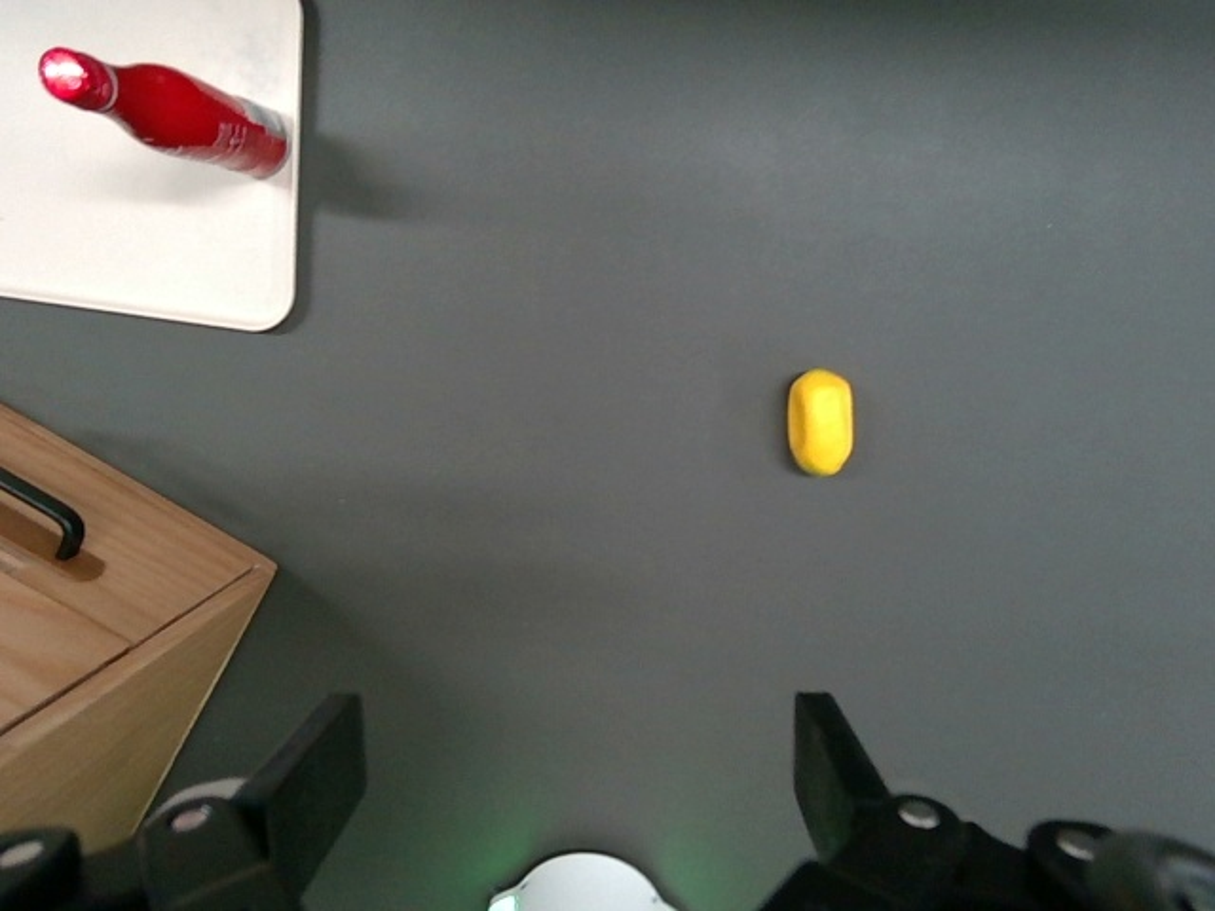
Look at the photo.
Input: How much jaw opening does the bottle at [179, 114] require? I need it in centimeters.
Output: 4.8 centimeters.
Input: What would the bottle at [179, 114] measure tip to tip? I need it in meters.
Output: 0.173 meters.
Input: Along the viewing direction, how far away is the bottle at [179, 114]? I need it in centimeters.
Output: 43.9 centimeters.
